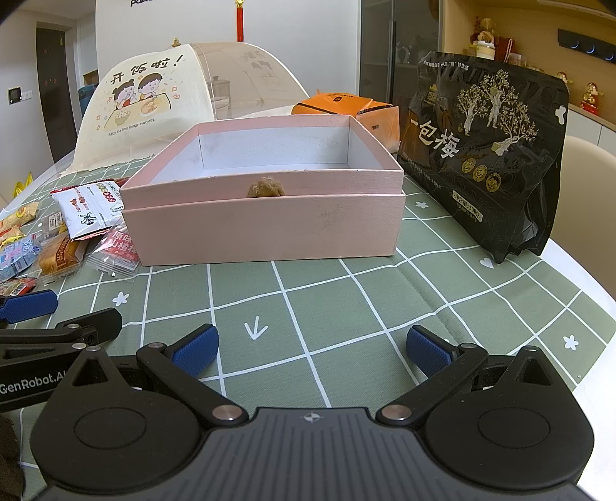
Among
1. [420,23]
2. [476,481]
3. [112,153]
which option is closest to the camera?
[476,481]

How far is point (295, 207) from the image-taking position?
0.179m

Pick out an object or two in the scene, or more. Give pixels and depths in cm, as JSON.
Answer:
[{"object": "open pink box", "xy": [266, 227], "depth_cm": 18.8}, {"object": "large black bag", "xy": [485, 154], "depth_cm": 20.6}, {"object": "orange box", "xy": [347, 108], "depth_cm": 35.9}]

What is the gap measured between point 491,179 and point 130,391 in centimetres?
26.1

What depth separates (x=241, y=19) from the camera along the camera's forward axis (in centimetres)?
131.4

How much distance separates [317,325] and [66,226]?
259 millimetres

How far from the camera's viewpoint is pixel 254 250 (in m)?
0.199

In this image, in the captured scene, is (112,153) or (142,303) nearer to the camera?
(142,303)

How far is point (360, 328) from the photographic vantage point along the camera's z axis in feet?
0.517

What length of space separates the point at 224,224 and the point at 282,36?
1.951 metres

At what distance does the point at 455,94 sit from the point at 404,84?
4.740ft

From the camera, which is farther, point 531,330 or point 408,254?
point 408,254

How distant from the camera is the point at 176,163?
23.9cm

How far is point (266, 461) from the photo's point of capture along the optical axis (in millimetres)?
41

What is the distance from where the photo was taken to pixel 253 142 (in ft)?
1.096

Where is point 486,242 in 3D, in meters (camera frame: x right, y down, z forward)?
(0.150, -0.015, 0.214)

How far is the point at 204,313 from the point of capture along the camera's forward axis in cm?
16.6

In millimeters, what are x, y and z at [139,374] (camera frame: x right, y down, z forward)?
(-52, 35, 71)
